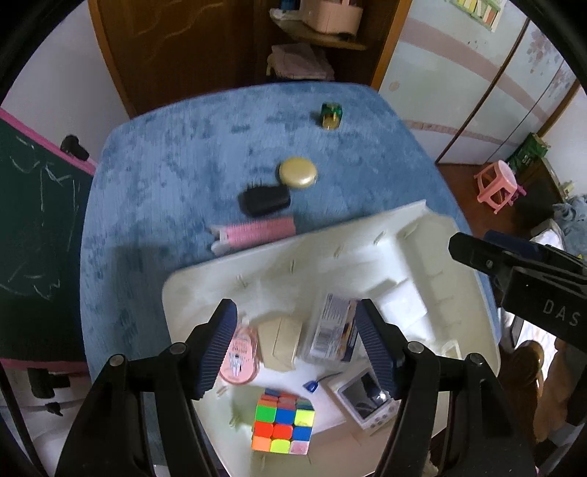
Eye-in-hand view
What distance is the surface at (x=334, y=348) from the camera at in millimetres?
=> about 207 millimetres
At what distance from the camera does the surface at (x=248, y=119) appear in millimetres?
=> about 358 millimetres
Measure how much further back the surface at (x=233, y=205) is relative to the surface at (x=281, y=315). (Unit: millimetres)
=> about 46 millimetres
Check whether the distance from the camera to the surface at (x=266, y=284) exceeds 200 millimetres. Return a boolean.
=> true
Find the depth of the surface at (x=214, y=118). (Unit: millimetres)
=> about 355 millimetres
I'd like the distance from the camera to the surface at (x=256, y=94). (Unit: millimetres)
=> about 390 millimetres
